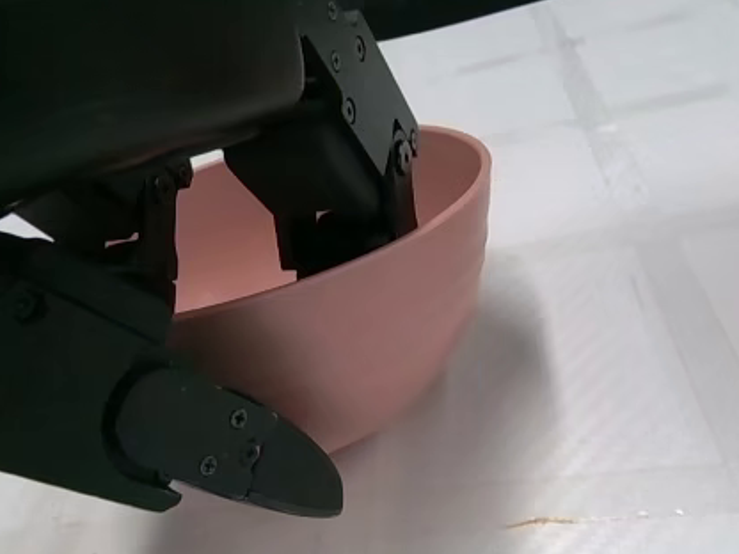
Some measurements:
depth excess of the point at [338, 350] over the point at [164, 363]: 0.032 meters
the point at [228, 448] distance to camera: 0.112 meters
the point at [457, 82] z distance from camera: 0.362 meters
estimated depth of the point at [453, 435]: 0.174 meters
